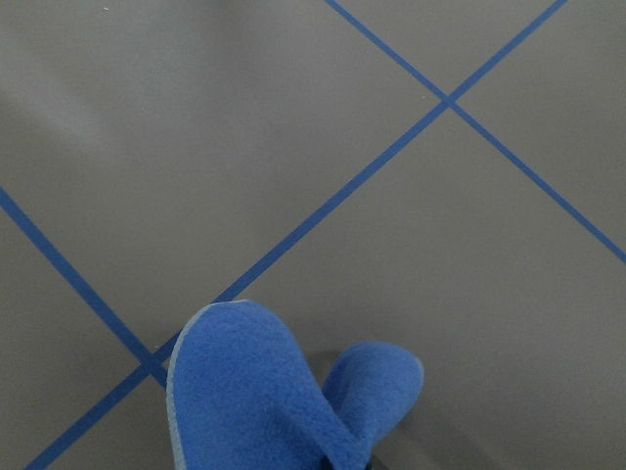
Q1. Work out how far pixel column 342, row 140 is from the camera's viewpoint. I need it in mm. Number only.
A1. 456

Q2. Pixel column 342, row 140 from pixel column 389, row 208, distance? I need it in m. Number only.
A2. 0.084

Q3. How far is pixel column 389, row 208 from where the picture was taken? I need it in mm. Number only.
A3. 437

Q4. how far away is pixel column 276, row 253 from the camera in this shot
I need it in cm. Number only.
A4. 40.1

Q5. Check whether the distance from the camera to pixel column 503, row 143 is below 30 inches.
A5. Yes

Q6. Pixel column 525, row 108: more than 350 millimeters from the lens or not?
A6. Yes

